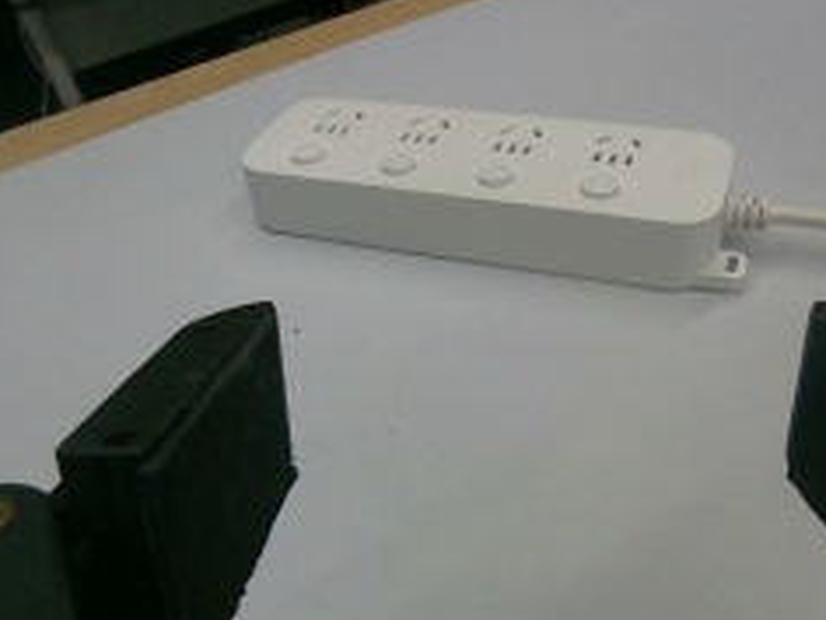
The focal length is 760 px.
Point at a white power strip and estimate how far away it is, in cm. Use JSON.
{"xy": [565, 197], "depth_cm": 28.6}
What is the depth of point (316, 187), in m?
0.312
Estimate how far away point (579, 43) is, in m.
0.459
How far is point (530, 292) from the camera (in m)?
0.297
